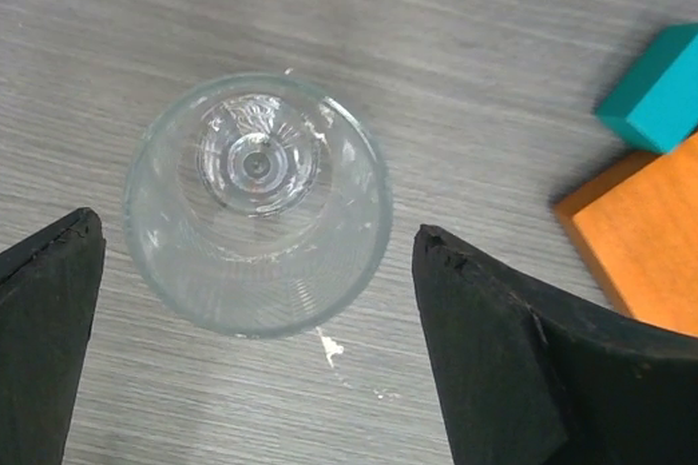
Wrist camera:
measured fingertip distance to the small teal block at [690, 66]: 197 mm
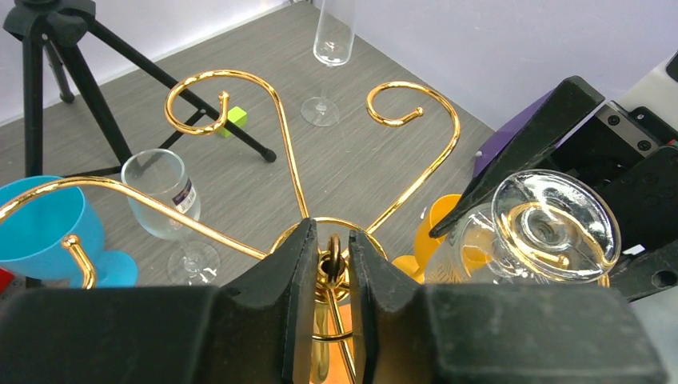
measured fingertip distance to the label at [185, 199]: 197 mm
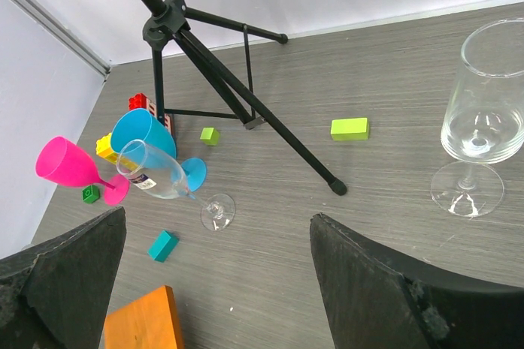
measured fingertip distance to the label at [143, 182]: 263 mm
